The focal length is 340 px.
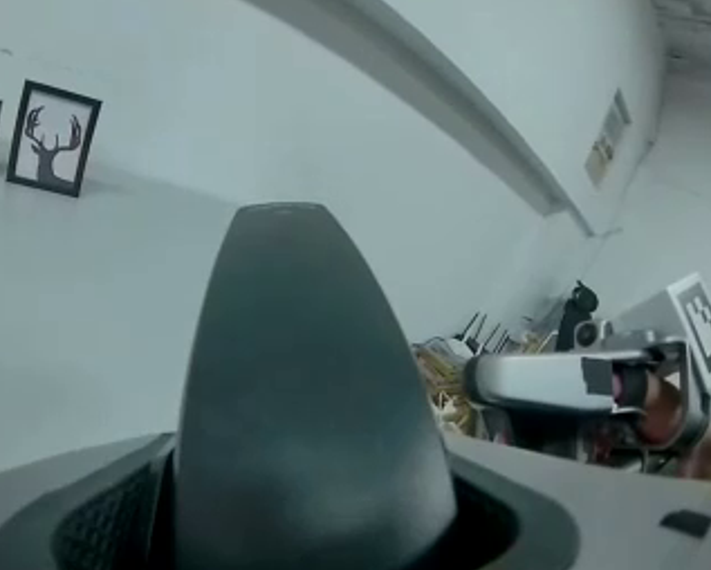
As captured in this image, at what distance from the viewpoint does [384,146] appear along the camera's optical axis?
1196 mm

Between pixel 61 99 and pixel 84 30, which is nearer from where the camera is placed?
pixel 61 99

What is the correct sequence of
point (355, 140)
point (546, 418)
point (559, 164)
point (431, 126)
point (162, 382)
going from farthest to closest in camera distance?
point (559, 164), point (431, 126), point (355, 140), point (162, 382), point (546, 418)

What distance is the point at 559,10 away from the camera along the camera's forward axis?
1.113 meters

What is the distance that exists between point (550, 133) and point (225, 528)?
184.3 cm

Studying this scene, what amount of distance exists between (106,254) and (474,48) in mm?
1229

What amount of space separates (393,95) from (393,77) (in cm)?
6.2

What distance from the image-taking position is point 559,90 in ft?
4.408

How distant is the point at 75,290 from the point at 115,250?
5.68 inches

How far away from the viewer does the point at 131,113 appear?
2.312 feet

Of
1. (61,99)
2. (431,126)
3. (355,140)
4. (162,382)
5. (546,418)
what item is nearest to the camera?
(546,418)

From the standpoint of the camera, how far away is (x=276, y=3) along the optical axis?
757 mm

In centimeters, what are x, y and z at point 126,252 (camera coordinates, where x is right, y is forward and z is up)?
(-37.0, 46.9, 5.4)

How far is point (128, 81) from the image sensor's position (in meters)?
0.662

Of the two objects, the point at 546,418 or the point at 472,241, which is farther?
the point at 472,241

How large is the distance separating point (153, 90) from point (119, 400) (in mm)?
829

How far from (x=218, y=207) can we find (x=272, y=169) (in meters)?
0.230

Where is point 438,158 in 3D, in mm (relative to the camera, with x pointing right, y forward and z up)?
(354, 1365, 522)

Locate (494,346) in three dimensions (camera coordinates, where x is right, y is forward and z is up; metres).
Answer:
(0.911, 2.170, -0.398)

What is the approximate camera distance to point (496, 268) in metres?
2.052

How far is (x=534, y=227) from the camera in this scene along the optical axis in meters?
2.075

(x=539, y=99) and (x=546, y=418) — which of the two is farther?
(x=539, y=99)

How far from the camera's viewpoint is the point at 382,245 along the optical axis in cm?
144.8
